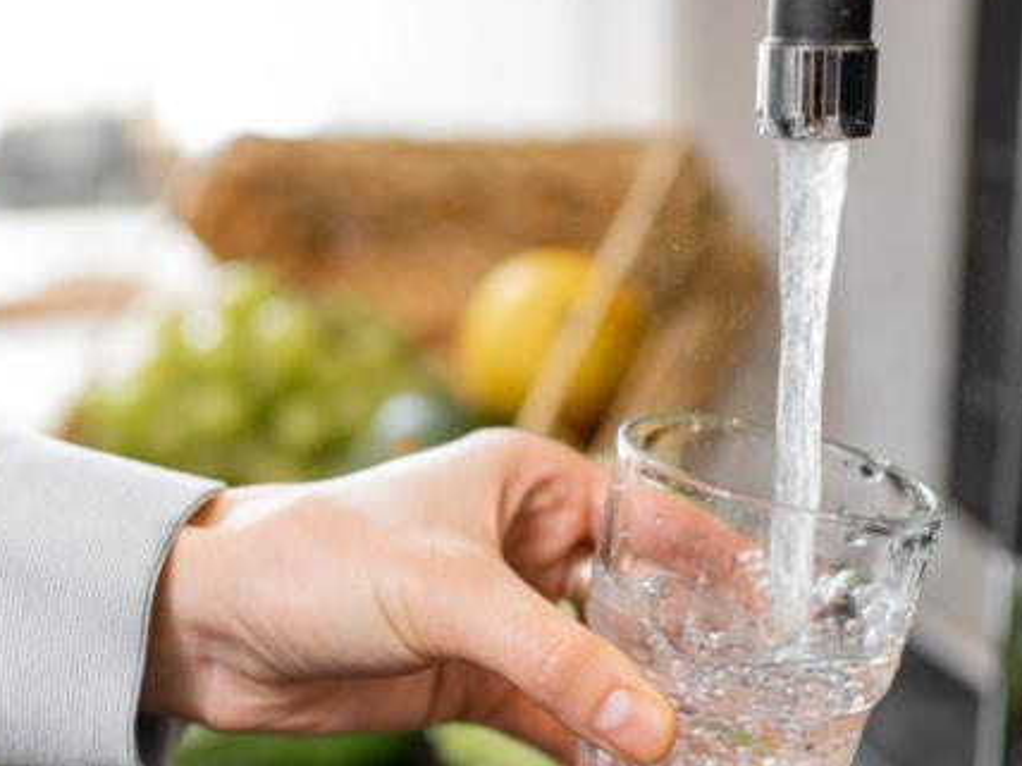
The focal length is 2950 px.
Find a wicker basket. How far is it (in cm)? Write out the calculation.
Pixel: (493, 218)
Endpoints: (182, 180), (765, 294)
Span in the image = √((765 - 182)² + (294 - 180)²) = 594 px
Actual span ≈ 25.1 cm
Distance from the camera = focal length × actual span / span in the image = 2950 × 25.1 / 594 = 124.7 cm
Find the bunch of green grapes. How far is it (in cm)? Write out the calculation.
Pixel: (268, 390)
Endpoints: (77, 404), (435, 380)
Span in the image = √((435 - 77)² + (404 - 380)²) = 359 px
Actual span ≈ 13.3 cm
Distance from the camera = focal length × actual span / span in the image = 2950 × 13.3 / 359 = 109.3 cm
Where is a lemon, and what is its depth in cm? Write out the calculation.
Pixel: (531, 332)
Endpoints: (454, 347), (648, 323)
Span in the image = √((648 - 454)² + (347 - 323)²) = 195 px
Actual span ≈ 7.4 cm
Distance from the camera = focal length × actual span / span in the image = 2950 × 7.4 / 195 = 111.9 cm
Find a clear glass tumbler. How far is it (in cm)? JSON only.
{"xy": [739, 659], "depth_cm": 65.3}
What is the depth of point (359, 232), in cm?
125.5
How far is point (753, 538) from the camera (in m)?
0.645
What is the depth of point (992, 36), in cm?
107.8
